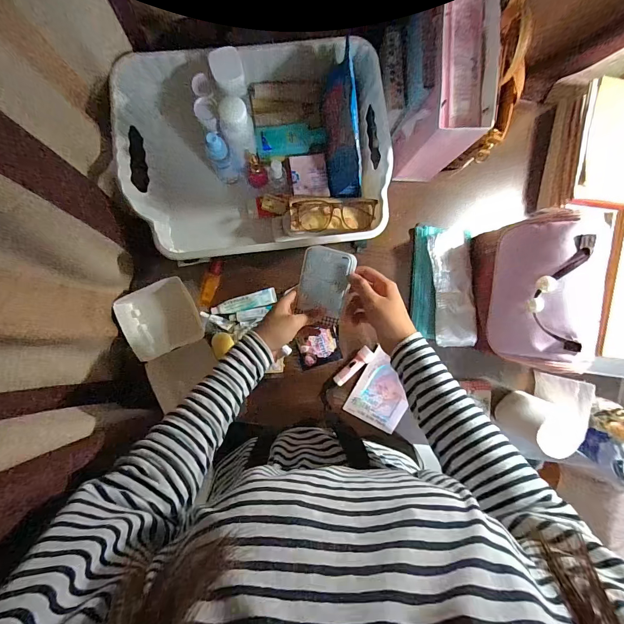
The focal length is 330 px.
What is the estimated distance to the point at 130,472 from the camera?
31.7 cm

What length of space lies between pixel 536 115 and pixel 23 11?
0.81m

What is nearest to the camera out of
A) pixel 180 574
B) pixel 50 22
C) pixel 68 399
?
pixel 180 574

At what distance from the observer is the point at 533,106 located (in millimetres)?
653

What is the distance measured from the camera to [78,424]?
1.276ft

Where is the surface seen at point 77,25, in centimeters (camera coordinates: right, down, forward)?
(-27.2, -33.3, 38.4)

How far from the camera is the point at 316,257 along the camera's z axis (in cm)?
45.9

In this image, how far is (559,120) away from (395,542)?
2.535 feet

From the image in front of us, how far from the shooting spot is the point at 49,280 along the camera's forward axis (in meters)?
0.40

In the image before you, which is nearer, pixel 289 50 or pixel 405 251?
pixel 289 50

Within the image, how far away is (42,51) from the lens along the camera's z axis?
0.37 m

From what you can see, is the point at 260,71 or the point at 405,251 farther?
the point at 405,251

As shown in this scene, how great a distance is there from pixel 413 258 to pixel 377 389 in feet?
0.86

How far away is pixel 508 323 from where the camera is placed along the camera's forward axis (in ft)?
1.72

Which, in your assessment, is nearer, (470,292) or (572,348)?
(572,348)

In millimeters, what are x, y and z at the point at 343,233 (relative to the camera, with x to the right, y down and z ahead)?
(53, -131, 551)

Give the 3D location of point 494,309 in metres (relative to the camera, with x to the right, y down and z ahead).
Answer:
(0.299, -0.003, 0.542)

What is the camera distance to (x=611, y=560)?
249 millimetres

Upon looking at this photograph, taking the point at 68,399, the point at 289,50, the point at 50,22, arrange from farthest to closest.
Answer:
the point at 68,399
the point at 289,50
the point at 50,22

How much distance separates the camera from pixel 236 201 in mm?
587

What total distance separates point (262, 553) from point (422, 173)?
1.957 feet

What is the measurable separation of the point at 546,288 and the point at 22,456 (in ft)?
2.08

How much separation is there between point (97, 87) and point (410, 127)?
447 millimetres
